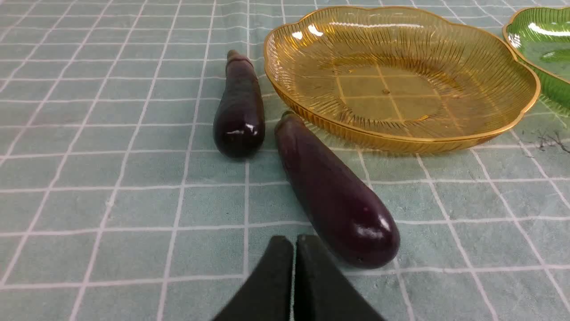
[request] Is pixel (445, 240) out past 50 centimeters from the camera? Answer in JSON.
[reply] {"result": false}
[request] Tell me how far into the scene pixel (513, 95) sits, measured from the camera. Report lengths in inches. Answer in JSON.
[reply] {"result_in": 14.3}
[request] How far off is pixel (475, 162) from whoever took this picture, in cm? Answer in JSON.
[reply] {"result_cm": 33.3}
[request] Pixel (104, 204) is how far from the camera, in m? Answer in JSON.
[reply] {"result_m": 0.285}
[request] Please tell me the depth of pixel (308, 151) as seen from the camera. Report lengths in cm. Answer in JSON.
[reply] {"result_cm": 27.8}
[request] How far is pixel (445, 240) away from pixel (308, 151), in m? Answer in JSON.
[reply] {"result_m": 0.111}
